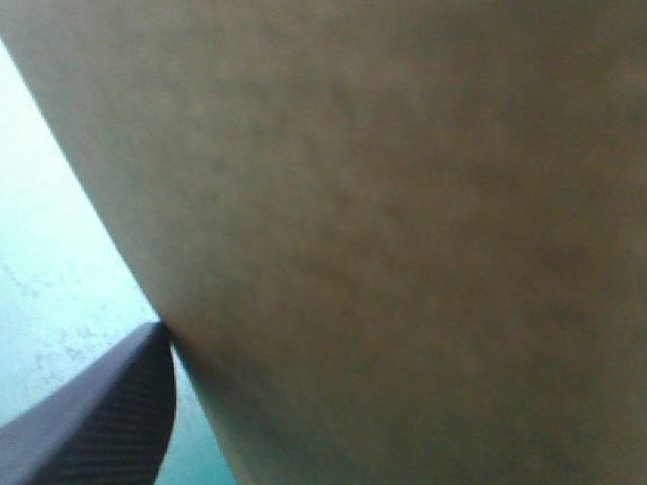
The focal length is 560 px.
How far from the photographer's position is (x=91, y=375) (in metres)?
0.095

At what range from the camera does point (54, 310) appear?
1.330ft

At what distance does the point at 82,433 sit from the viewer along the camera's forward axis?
0.266ft

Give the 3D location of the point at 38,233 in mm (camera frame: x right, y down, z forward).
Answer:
(-212, -7, 425)

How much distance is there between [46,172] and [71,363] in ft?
0.509

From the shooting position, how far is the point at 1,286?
403 mm

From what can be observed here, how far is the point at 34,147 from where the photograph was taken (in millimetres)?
453

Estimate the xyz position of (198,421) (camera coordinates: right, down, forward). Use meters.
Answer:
(-0.086, 0.123, 0.399)

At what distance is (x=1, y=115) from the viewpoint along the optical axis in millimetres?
456

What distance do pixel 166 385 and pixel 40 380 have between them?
31.8 centimetres

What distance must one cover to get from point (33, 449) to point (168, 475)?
0.337m

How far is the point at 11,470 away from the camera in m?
0.070

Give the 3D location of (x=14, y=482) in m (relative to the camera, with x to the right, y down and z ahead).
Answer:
(-0.035, 0.027, 0.067)

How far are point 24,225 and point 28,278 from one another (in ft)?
0.140

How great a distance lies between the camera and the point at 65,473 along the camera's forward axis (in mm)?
76

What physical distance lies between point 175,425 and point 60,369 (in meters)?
0.086

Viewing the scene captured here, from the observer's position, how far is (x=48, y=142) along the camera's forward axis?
458 millimetres
